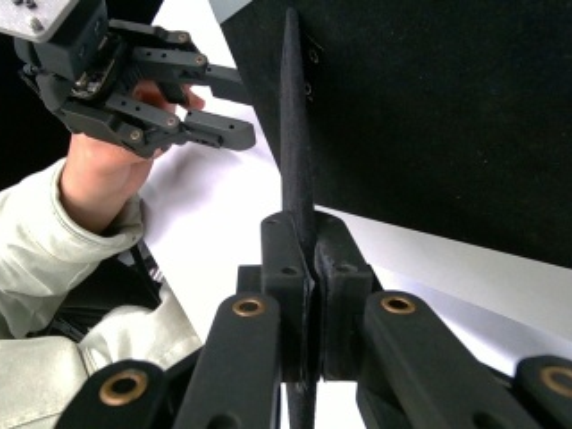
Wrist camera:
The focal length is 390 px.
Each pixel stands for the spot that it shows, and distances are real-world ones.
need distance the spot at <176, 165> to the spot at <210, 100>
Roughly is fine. 7 cm.
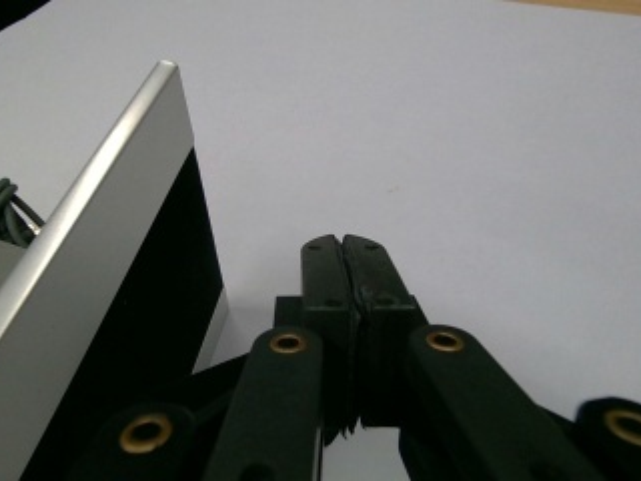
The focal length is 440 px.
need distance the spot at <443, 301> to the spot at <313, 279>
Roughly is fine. 16 cm.
